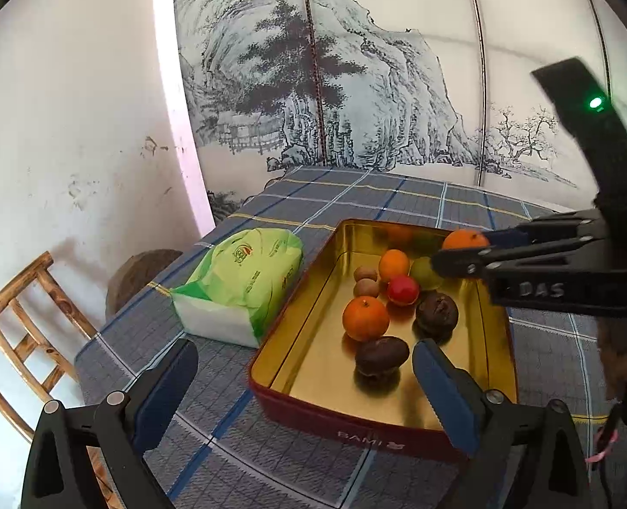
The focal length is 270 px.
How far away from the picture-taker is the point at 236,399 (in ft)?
0.594

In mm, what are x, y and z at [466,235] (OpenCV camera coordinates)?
(105, -14, 161)

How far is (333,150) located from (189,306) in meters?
0.691

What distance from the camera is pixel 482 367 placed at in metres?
0.180

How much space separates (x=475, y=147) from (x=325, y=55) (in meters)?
0.512

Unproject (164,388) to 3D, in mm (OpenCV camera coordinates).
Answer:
(-50, 45, 71)

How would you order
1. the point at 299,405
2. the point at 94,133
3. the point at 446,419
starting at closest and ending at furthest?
1. the point at 446,419
2. the point at 299,405
3. the point at 94,133

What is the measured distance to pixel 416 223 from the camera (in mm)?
413

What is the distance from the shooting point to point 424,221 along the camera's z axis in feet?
1.370

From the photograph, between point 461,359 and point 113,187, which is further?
point 113,187

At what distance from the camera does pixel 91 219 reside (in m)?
0.603

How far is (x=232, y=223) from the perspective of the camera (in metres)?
0.459

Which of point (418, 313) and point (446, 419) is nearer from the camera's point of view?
point (446, 419)

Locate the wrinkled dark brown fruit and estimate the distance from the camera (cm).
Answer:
(381, 355), 18.0 cm

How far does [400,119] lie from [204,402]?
0.786 meters

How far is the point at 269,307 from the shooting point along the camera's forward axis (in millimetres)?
222

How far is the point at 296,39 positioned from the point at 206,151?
1.703 feet

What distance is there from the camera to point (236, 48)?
0.635m
